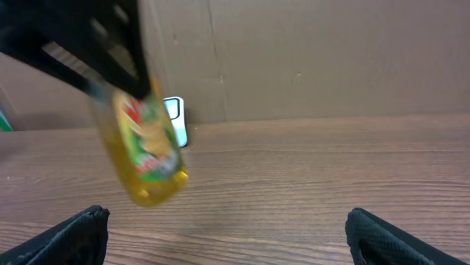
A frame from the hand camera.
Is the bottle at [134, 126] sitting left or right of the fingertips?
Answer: left
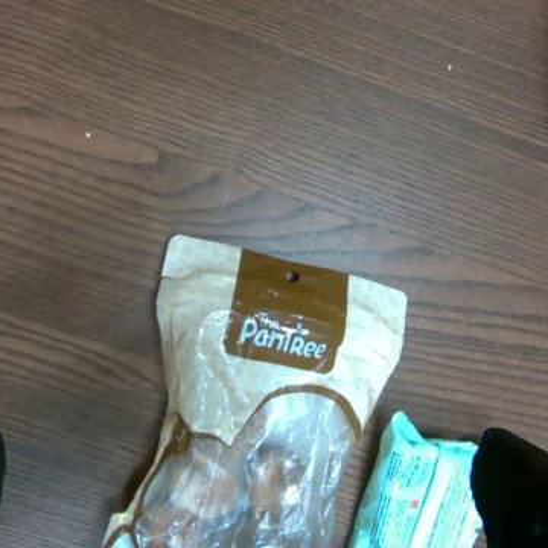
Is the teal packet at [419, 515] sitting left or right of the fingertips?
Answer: right
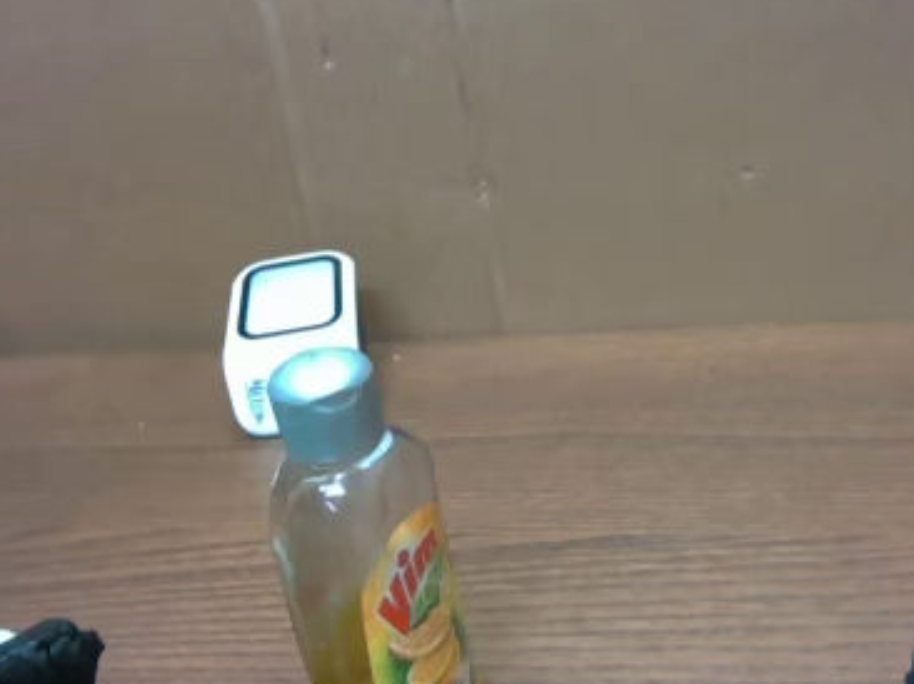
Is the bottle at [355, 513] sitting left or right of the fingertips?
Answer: left
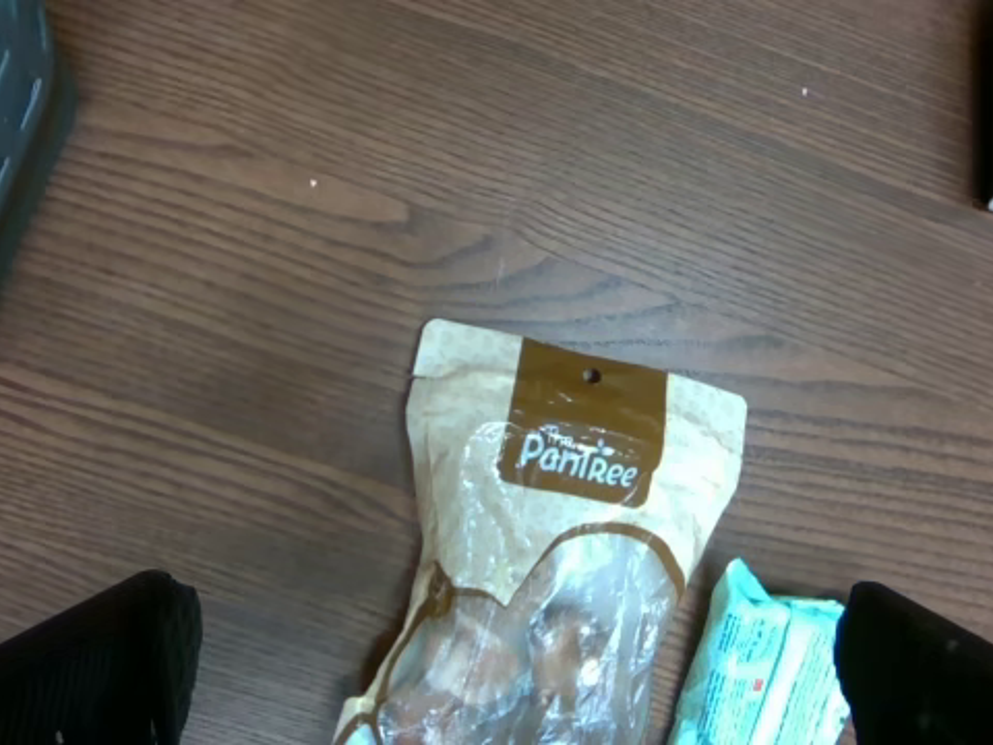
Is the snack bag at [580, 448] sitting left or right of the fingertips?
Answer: right
